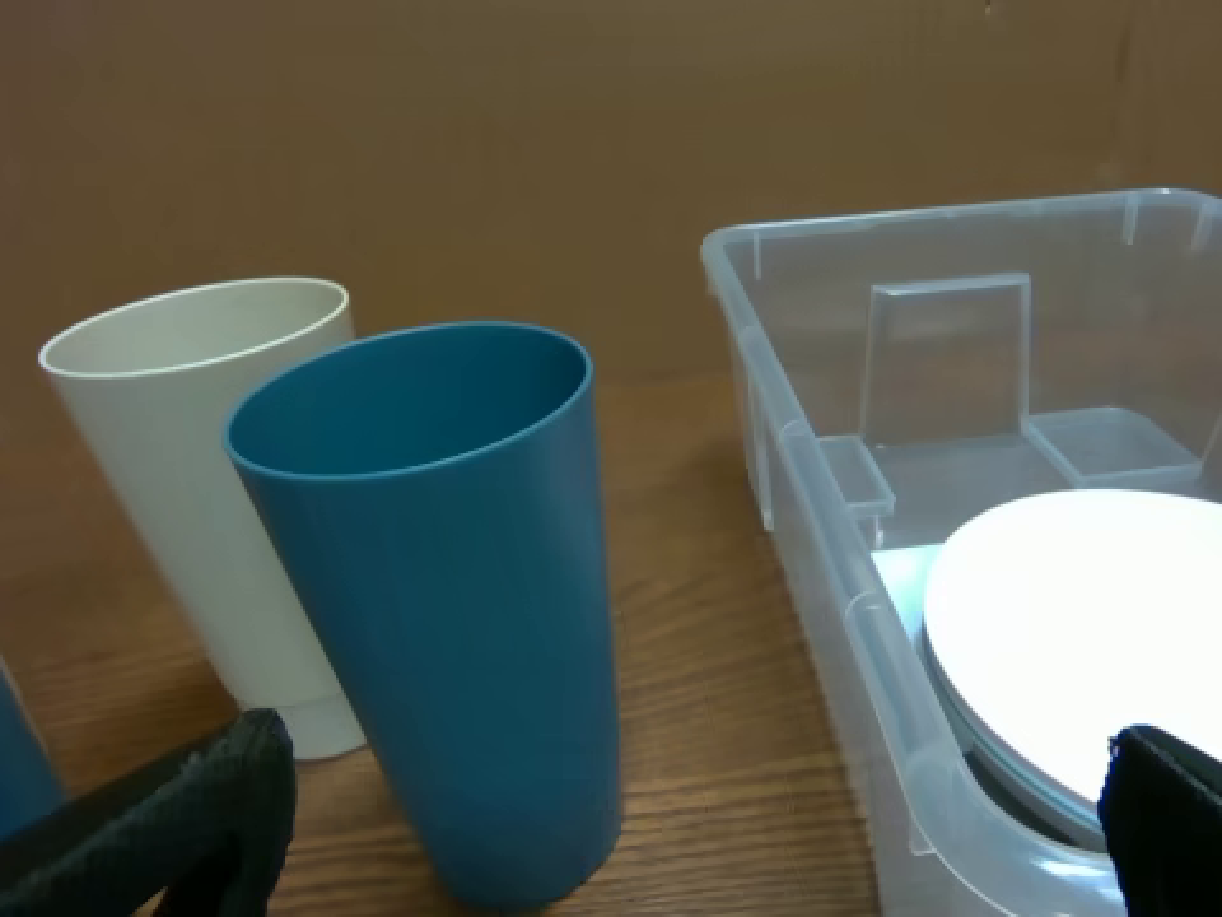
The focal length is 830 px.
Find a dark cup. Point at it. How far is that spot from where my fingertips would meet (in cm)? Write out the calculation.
Where the fingertips would meet: pixel (698, 754), depth ≈ 9.5 cm
Dark cup: pixel (467, 640), depth ≈ 19.6 cm
Forward = object depth - fingertip depth = 19.6 - 9.5 = 10.1 cm
Right of the fingertips ≈ -5.6 cm
Down from the fingertips ≈ 0.9 cm
Total distance = √(forward² + right² + down²) = √(10.1² + (-5.6)² + 0.9²) = 11.6 cm
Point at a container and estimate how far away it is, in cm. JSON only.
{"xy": [999, 352], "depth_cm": 47.9}
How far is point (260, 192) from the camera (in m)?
0.535
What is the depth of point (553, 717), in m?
0.223
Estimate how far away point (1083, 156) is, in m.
0.591
